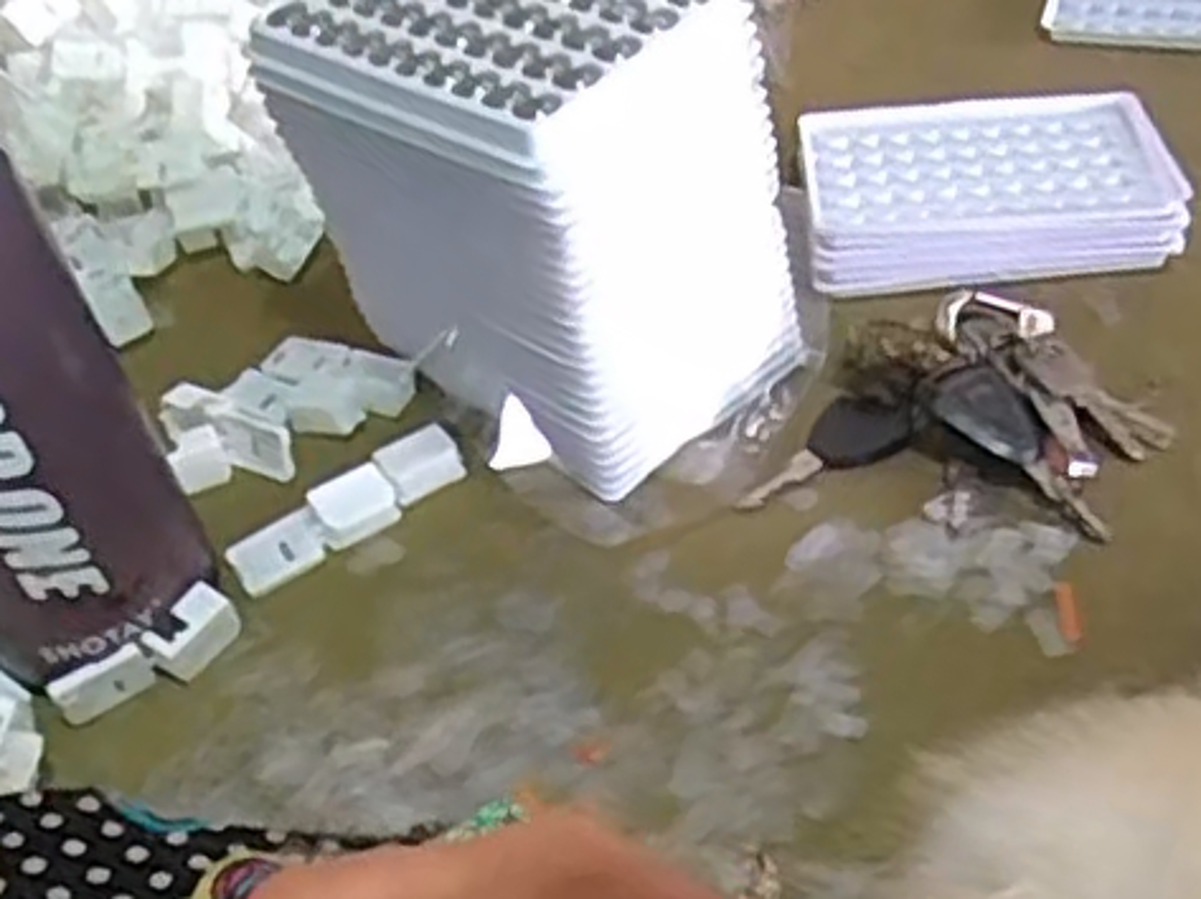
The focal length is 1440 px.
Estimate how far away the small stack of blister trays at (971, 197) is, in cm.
53.3
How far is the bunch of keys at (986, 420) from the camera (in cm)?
45.5
